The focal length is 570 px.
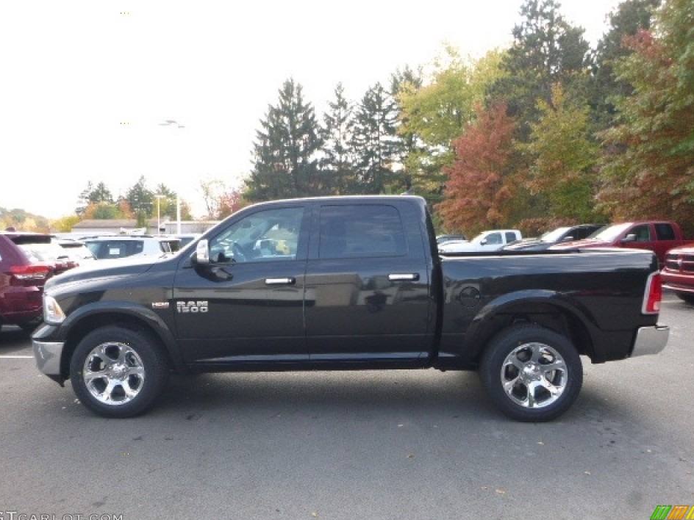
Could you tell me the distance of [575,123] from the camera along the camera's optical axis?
27.4 metres

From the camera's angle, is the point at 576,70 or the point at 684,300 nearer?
the point at 684,300

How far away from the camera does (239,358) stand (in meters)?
5.20

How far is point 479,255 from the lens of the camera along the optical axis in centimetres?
551

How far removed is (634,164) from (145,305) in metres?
18.8

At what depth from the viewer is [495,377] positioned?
499 centimetres

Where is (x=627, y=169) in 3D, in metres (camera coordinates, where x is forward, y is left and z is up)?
(20.37, -10.06, 3.26)

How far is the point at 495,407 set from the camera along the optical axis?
536cm

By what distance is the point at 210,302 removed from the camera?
5117mm

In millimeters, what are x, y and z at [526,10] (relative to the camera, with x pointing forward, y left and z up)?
(41237, -13047, 18114)

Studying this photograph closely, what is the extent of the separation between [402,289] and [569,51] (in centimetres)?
3958

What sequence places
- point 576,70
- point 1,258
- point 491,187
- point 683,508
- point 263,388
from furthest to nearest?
point 576,70 → point 491,187 → point 1,258 → point 263,388 → point 683,508

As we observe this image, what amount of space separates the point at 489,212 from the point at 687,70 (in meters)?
14.8

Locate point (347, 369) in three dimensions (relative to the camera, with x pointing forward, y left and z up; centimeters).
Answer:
(525, 0, -101)

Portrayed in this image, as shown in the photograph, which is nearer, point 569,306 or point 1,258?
point 569,306

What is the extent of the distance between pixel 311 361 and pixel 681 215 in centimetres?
1943

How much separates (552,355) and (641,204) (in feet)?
57.0

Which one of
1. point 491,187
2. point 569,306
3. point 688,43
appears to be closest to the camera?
point 569,306

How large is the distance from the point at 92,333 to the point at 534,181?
2586 cm

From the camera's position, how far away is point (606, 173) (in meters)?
20.8

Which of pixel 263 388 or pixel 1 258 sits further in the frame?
pixel 1 258

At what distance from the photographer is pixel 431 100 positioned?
44.6 m

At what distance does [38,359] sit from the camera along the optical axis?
5.30 metres
